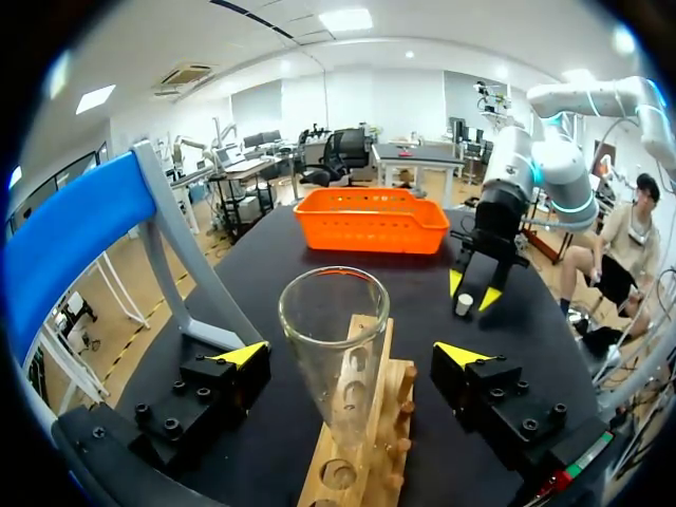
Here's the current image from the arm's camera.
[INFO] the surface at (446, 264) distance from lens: 39.3 centimetres.
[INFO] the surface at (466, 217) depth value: 56.9 centimetres.
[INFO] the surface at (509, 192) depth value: 23.7 centimetres.
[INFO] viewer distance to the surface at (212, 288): 19.2 centimetres.
